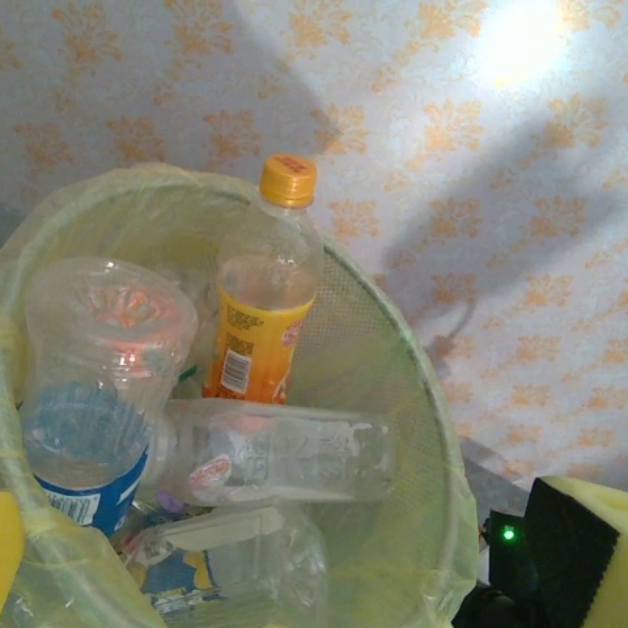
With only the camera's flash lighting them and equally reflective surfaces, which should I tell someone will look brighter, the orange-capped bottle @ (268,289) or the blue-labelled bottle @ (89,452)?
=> the blue-labelled bottle
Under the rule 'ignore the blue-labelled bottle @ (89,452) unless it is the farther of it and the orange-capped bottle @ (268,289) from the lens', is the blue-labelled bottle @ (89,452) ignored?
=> yes
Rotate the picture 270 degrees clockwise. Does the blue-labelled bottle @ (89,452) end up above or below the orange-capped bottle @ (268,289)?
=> below
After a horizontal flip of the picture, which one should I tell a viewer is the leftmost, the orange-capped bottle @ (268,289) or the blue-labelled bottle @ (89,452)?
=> the orange-capped bottle
